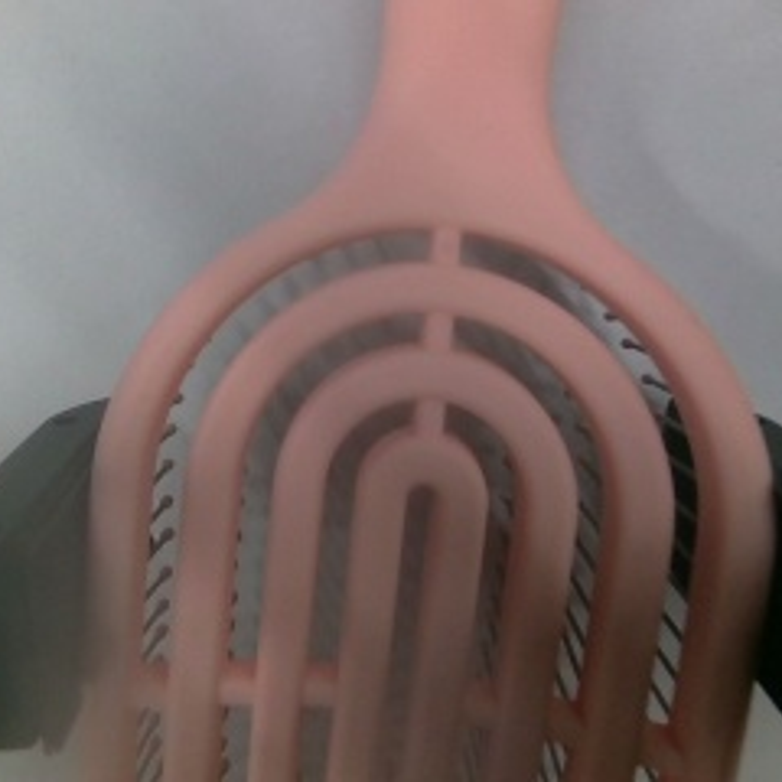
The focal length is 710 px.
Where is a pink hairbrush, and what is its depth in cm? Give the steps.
Position in the image: (392, 610)
Opposite edges: (115, 390), (741, 390)
Apparent size = 741 - 115 = 626 px
Real size ≈ 6.4 cm
Depth = focal length * real size / apparent size = 710 * 6.4 / 626 = 7.3 cm
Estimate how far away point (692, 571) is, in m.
0.072
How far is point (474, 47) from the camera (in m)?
0.070
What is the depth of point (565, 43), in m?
0.099
